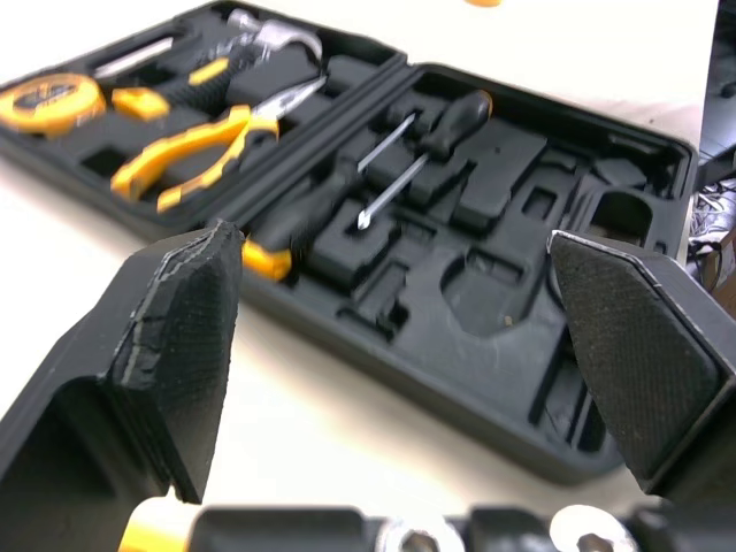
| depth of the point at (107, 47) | 30.7 cm |
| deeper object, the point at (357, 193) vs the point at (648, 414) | The point at (357, 193) |
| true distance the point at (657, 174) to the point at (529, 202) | 8.4 cm |
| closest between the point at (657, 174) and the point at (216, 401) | The point at (216, 401) |
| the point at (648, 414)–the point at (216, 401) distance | 7.0 cm |
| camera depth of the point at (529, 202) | 26.0 cm |
